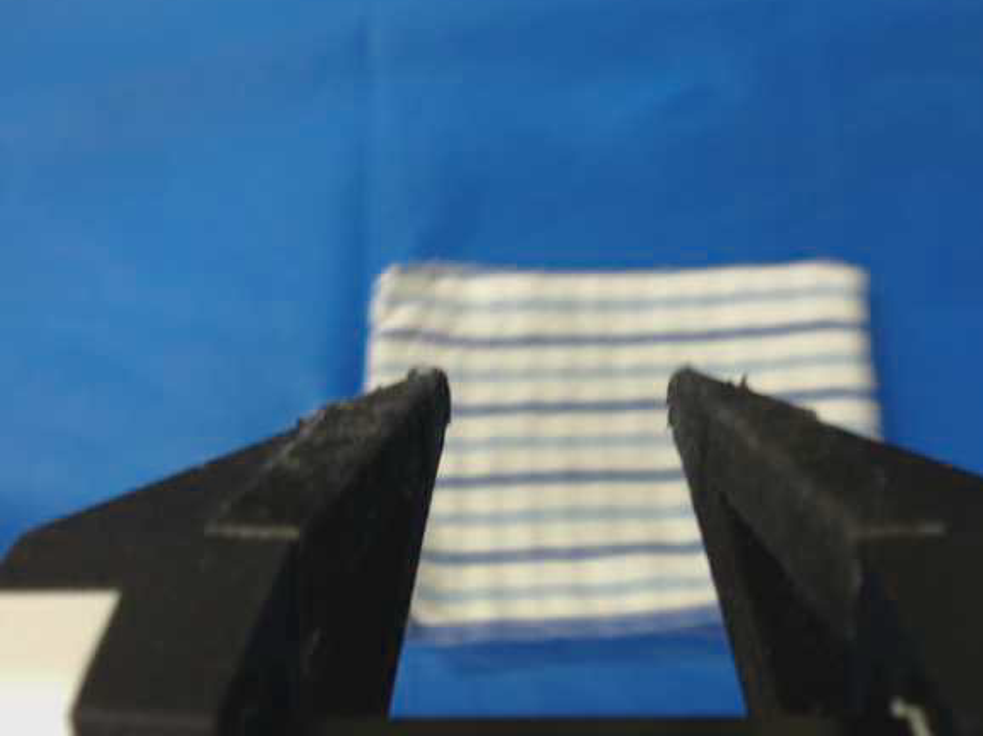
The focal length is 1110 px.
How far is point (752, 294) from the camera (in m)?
0.41
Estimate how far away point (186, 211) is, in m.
0.45
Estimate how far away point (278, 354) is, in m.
0.41
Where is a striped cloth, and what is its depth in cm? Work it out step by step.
Position in the image: (596, 430)
Opposite edges: (617, 270), (634, 635)
Apparent size = √((634 − 617)² + (635 − 270)²) = 365 px
True size ≈ 13.4 cm
Depth = focal length × true size ÷ apparent size = 1110 × 13.4 ÷ 365 = 40.8 cm
